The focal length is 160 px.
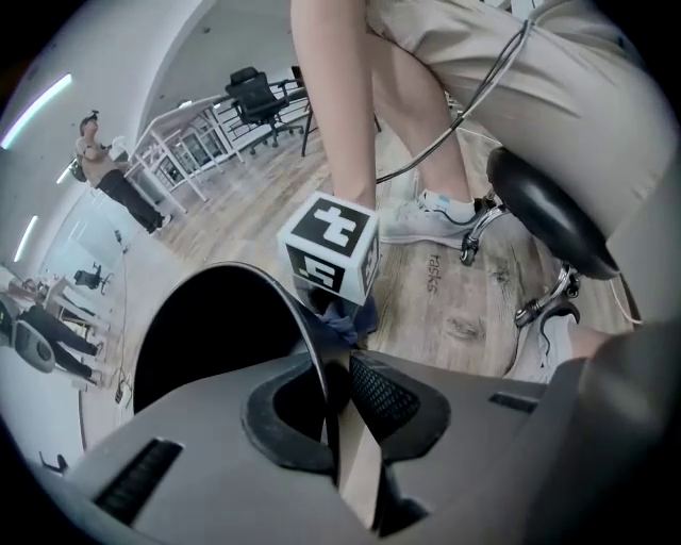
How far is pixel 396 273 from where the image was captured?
1.161 ft

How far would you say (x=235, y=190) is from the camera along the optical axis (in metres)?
0.924

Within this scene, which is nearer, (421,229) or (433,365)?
(433,365)

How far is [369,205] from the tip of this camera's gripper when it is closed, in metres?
0.159

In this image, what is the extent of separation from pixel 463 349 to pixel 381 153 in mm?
922

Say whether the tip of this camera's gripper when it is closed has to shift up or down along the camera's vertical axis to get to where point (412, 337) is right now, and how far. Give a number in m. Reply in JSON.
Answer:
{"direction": "down", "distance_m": 0.070}

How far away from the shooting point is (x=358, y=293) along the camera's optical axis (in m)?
0.140

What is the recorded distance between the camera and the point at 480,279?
11.64 inches

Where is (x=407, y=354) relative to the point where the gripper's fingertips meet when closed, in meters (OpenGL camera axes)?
(0.112, -0.098, -0.154)

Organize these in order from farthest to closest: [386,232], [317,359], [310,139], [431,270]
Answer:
[310,139] > [386,232] > [431,270] > [317,359]

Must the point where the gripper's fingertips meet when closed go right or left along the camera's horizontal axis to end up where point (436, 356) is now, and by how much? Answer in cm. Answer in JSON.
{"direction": "right", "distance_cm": 16.6}

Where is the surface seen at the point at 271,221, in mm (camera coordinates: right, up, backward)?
(-272, 199, -584)

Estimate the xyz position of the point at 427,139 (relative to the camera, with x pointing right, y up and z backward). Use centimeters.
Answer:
(15.7, 24.4, -22.3)

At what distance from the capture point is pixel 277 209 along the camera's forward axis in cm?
62.7

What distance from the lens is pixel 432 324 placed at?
280 mm

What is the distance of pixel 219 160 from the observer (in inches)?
71.68

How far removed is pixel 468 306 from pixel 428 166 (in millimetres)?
298

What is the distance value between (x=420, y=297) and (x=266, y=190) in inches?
34.74

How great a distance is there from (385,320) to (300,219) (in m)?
0.259

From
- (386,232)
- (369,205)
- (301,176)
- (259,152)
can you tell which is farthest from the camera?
(259,152)

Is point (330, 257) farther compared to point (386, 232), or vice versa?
point (386, 232)

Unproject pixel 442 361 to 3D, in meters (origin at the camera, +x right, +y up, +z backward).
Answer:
(0.182, -0.161, -0.241)

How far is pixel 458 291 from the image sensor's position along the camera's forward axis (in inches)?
11.70

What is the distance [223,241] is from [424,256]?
2.505 feet

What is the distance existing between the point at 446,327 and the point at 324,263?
285 millimetres

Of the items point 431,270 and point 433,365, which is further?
point 431,270

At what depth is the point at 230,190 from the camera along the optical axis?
963mm
